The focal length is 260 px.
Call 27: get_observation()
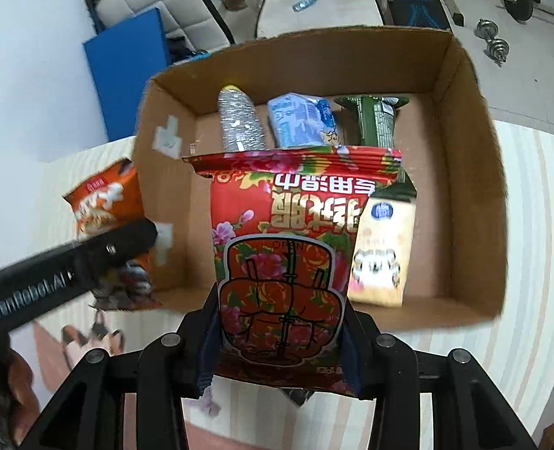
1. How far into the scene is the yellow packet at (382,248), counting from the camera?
Roughly 20.9 cm
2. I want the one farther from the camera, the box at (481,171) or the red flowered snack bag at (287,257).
The box
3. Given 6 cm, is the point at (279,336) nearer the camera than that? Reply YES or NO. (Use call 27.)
NO
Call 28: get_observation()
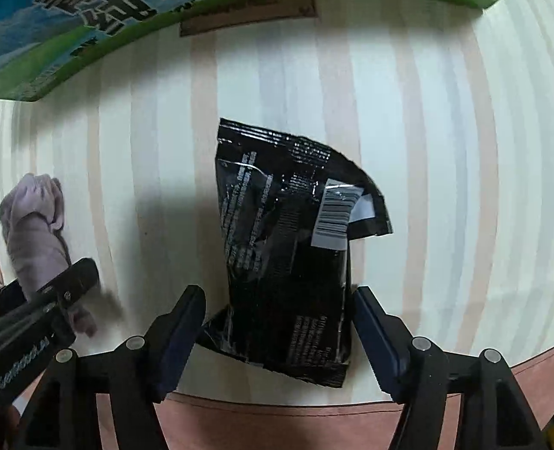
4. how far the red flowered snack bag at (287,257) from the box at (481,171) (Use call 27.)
Roughly 19.2 cm
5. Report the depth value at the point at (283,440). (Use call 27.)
Roughly 25.7 cm
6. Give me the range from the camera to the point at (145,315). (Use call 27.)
Roughly 33.3 cm
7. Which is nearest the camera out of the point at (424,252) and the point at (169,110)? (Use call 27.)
The point at (424,252)
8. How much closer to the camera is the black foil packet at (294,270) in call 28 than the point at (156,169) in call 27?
17.7 cm
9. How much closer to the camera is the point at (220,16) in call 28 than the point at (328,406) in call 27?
16.7 cm
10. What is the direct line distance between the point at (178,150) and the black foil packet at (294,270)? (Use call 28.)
Roughly 6.4 cm
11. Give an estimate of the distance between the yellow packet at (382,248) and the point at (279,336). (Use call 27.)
Roughly 14.9 cm
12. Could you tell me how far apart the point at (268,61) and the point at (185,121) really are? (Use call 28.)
Roughly 3.9 cm
